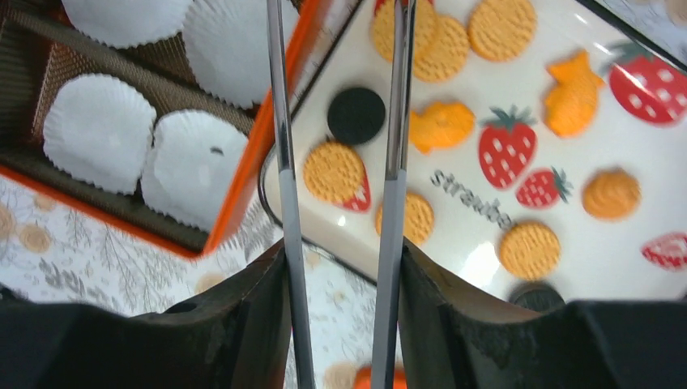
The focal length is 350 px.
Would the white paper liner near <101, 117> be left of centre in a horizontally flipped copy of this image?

no

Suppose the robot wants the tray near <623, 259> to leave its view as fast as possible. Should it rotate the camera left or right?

left

